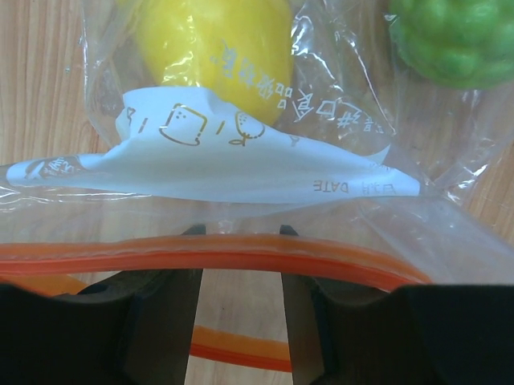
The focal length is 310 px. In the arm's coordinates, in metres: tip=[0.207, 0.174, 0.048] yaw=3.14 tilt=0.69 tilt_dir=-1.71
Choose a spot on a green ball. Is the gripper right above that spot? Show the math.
Green ball: at (458, 42)
Going straight down, the gripper lands at: (237, 216)
Error right in the picture ≈ 0.084 m
Error up in the picture ≈ 0.081 m
Picture right, in the arm's axes = (cos(yaw), sin(yaw)) = (cos(3.14), sin(3.14)) = (-1.000, 0.002)
Picture up, in the arm's axes = (-sin(yaw), cos(yaw)) = (-0.002, -1.000)
Move = error right × picture right + error up × picture up = 0.084 × (-1.000, 0.002) + 0.081 × (-0.002, -1.000) = (-0.084, -0.081) m
Goal = tip + move = (0.207, 0.174) + (-0.084, -0.081) = (0.123, 0.093) m
Length of the move = √((-0.084)² + (-0.081)²) = 0.117 m
Lined up (within 0.02 m)? 0.117 ≥ 0.02, so no
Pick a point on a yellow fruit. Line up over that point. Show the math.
Yellow fruit: at (227, 47)
Going straight down, the gripper lands at: (237, 216)
Error right in the picture ≈ -0.006 m
Error up in the picture ≈ 0.078 m
Picture right, in the arm's axes = (cos(yaw), sin(yaw)) = (cos(3.14), sin(3.14)) = (-1.000, 0.002)
Picture up, in the arm's axes = (-sin(yaw), cos(yaw)) = (-0.002, -1.000)
Move = error right × picture right + error up × picture up = -0.006 × (-1.000, 0.002) + 0.078 × (-0.002, -1.000) = (0.006, -0.078) m
Goal = tip + move = (0.207, 0.174) + (0.006, -0.078) = (0.213, 0.096) m
Length of the move = √(0.006² + (-0.078)²) = 0.078 m
Already lined up (within 0.02 m)? 0.078 ≥ 0.02, so no
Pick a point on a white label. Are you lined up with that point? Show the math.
White label: at (189, 146)
Going straight down, the gripper lands at: (237, 216)
Error right in the picture ≈ -0.019 m
Error up in the picture ≈ 0.042 m
Picture right, in the arm's axes = (cos(yaw), sin(yaw)) = (cos(3.14), sin(3.14)) = (-1.000, 0.002)
Picture up, in the arm's axes = (-sin(yaw), cos(yaw)) = (-0.002, -1.000)
Move = error right × picture right + error up × picture up = -0.019 × (-1.000, 0.002) + 0.042 × (-0.002, -1.000) = (0.019, -0.042) m
Goal = tip + move = (0.207, 0.174) + (0.019, -0.042) = (0.226, 0.132) m
Length of the move = √(0.019² + (-0.042)²) = 0.046 m
Lined up (within 0.02 m)? 0.046 ≥ 0.02, so no
